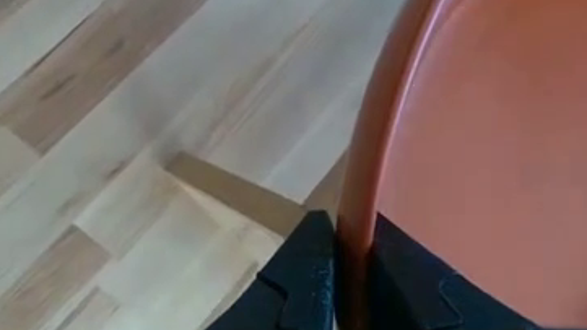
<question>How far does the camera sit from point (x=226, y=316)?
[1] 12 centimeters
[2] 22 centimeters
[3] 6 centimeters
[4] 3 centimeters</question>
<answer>3</answer>
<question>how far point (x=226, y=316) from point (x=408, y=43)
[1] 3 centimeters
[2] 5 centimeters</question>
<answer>2</answer>
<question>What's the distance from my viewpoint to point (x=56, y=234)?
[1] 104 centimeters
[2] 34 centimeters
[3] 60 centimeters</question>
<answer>2</answer>
